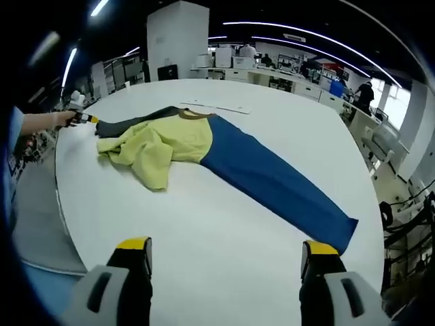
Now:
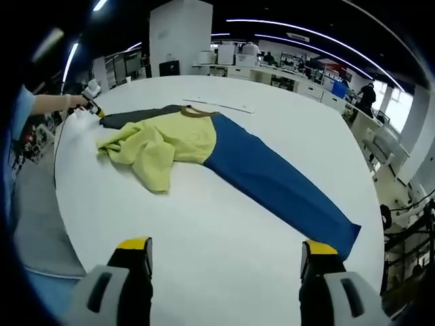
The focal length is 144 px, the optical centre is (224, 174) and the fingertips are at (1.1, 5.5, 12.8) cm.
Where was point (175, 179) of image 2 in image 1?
[173, 177]
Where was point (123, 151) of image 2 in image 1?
[123, 152]
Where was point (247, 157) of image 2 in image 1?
[242, 155]
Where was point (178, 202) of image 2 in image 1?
[176, 200]
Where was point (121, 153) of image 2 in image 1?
[121, 155]
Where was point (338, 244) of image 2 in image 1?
[335, 239]
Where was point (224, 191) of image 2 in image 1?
[221, 189]
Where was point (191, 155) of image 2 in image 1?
[188, 155]
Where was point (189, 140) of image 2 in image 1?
[186, 141]
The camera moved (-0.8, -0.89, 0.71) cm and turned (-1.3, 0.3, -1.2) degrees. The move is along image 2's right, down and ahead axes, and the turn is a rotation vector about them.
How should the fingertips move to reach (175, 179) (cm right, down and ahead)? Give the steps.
Match in image 1: (173, 177)
Lens distortion: small
With the camera's turn undone = (173, 177) rotated by (1.3, -0.3, 1.2) degrees = (172, 173)
Parallax in y = 173 - 179 = -6 px, too small to triangulate
Estimated depth ≈ 23.0 cm
Right of the camera ≈ -8.0 cm
Down from the camera ≈ 0.8 cm
Offset = (right, down, depth) - fingertips = (-8.0, 0.8, 23.0) - (1.1, 5.5, 12.8) = (-9.1, -4.7, 10.2) cm
Between the fingers? no
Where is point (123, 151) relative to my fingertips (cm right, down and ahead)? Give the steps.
Match in image 1: (123, 152)
Lens distortion: too large to triangulate
Estimated depth ≈ 22.2 cm
Right of the camera ≈ -19.2 cm
Down from the camera ≈ -4.4 cm
Offset = (right, down, depth) - fingertips = (-19.2, -4.4, 22.2) - (1.1, 5.5, 12.8) = (-20.3, -9.9, 9.4) cm
Between the fingers? no
